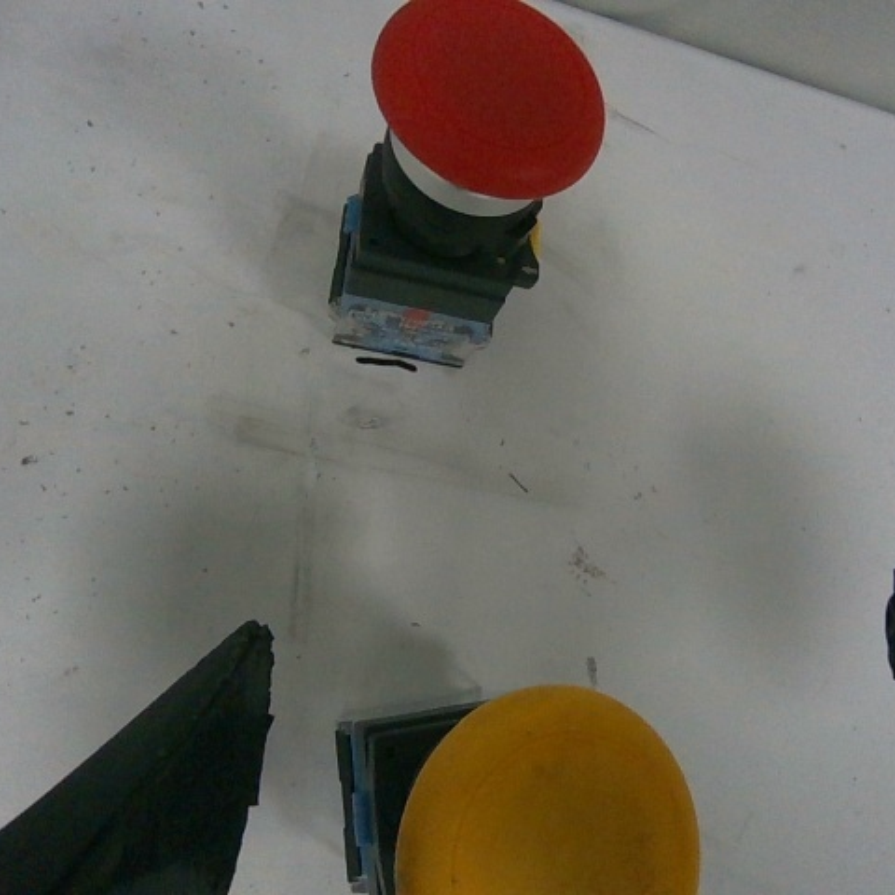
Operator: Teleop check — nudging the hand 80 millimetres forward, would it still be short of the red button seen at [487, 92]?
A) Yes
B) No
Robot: B) No
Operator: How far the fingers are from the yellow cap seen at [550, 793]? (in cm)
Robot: 2.2 centimetres
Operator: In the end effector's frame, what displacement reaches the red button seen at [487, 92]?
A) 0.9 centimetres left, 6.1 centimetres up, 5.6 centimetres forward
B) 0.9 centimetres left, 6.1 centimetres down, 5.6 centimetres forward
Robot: A) 0.9 centimetres left, 6.1 centimetres up, 5.6 centimetres forward
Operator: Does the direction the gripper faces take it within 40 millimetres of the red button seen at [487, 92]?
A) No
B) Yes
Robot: A) No
